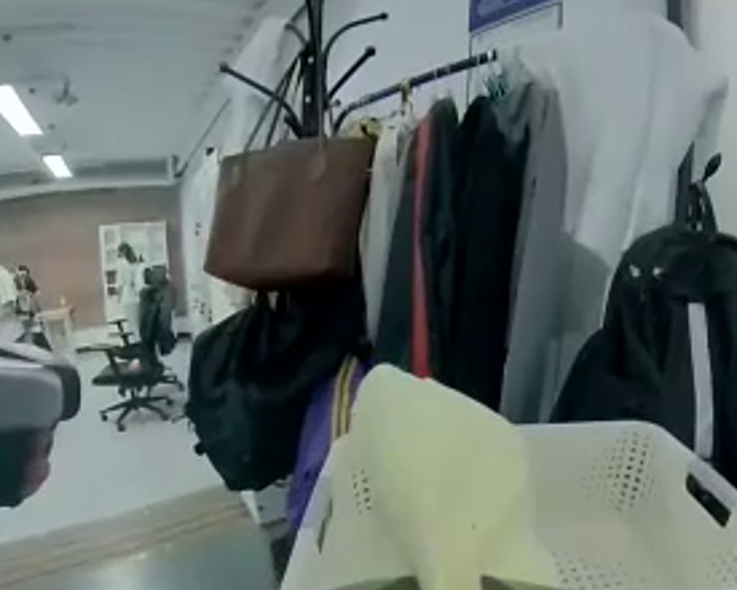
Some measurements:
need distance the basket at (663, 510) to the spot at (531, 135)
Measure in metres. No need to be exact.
0.59

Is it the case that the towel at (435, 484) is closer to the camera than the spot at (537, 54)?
yep

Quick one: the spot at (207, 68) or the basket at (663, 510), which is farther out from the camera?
spot at (207, 68)

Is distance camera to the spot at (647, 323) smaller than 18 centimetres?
nope

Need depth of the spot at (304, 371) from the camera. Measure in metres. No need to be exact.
0.82

